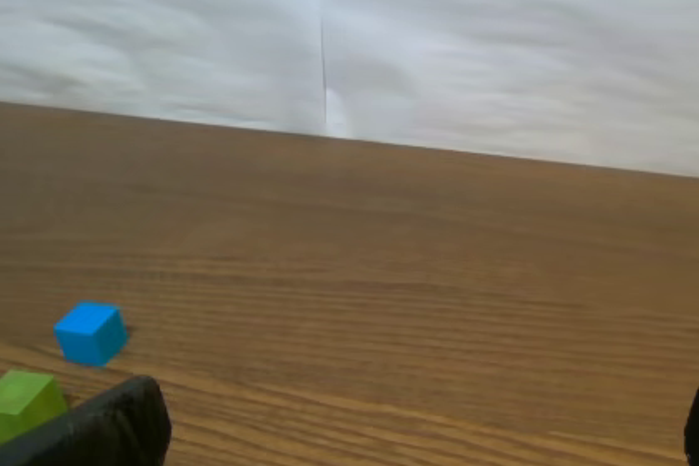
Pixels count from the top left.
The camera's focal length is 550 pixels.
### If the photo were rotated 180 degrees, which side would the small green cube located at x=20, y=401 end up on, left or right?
Right.

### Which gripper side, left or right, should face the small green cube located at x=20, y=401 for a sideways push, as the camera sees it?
Left.

